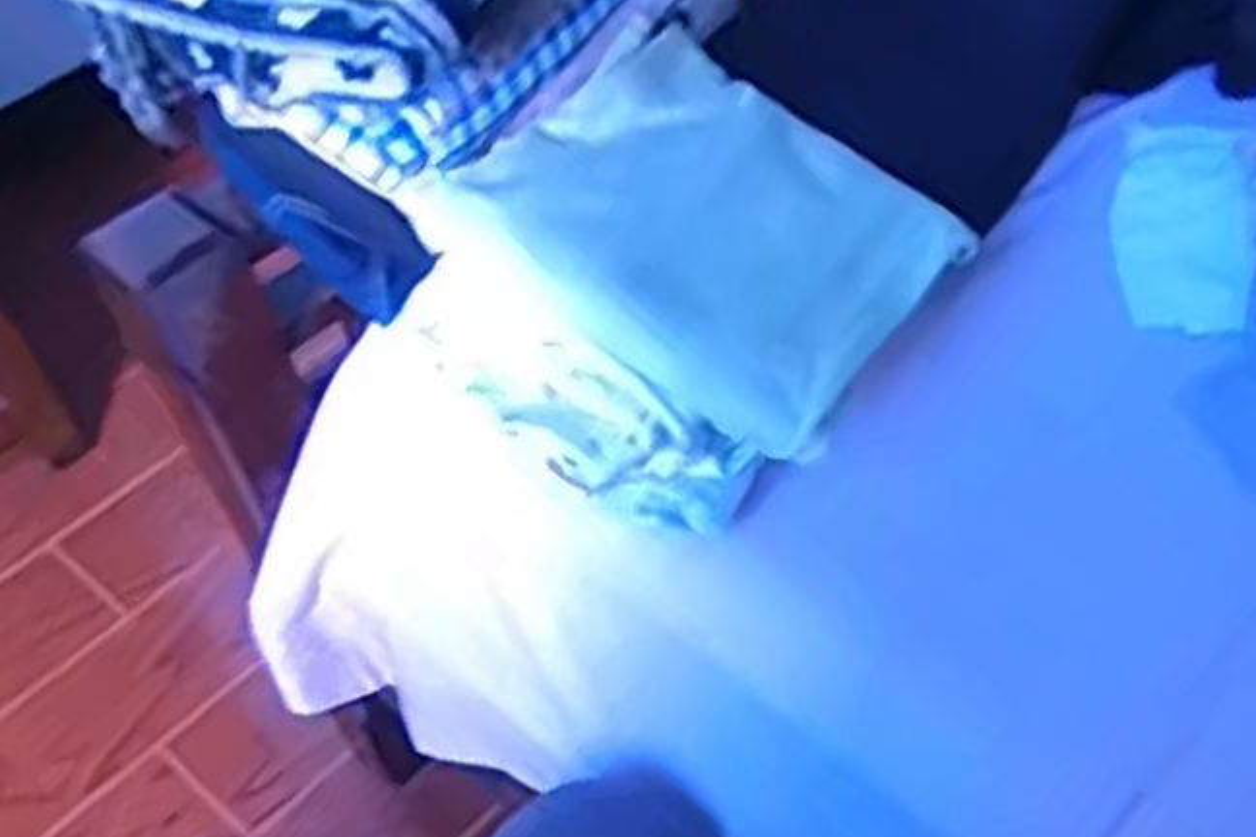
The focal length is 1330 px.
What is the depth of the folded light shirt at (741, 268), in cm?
65.2
